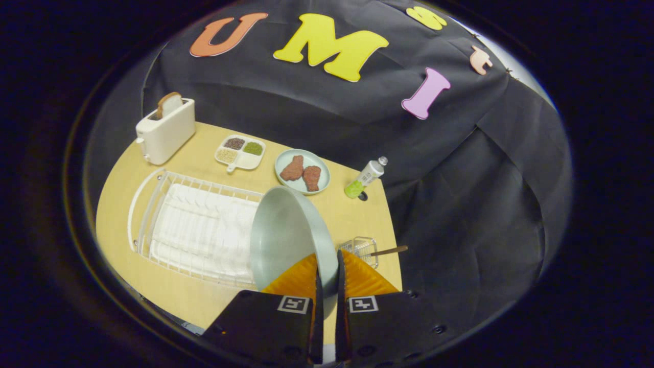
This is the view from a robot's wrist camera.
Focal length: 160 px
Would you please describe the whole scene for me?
A gripper with orange and black fingers holds a pale green-grey round dish over a light wooden table. On the table are a white toaster with bread in it, a divided tray of small items, a plate with two brown pieces of food, a bottle and a white wire rack. Behind the table, colourful letters hang on black fabric.

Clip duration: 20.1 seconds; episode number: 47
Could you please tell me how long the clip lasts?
The clip lasts 20.1 seconds.

the depth at the point at pixel (389,251) (mm)?
354 mm

What's the camera depth reading for the point at (419,164) (mm)?
865 mm

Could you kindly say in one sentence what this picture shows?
It shows a fisheye view of a gripper holding a pale round dish above a table set with kitchen items, with colourful letters on a black backdrop behind.

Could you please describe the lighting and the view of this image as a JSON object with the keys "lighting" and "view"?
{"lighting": "bright enough to see the tabletop clearly", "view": "wide-angle fisheye with dark edges"}

